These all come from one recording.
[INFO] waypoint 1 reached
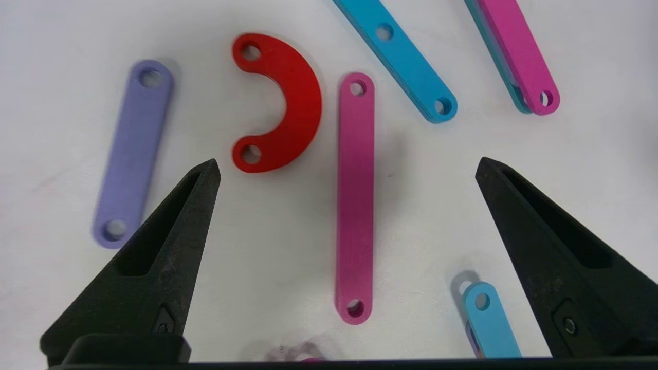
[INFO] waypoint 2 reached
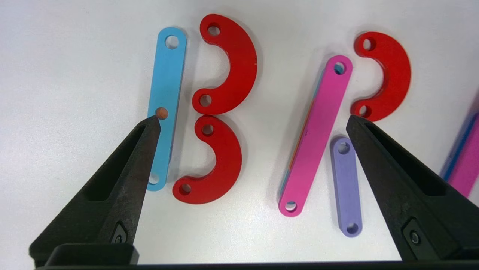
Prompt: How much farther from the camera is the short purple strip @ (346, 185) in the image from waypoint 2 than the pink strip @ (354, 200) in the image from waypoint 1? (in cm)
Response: 2.6 centimetres

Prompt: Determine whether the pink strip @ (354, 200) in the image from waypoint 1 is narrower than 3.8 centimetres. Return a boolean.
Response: True

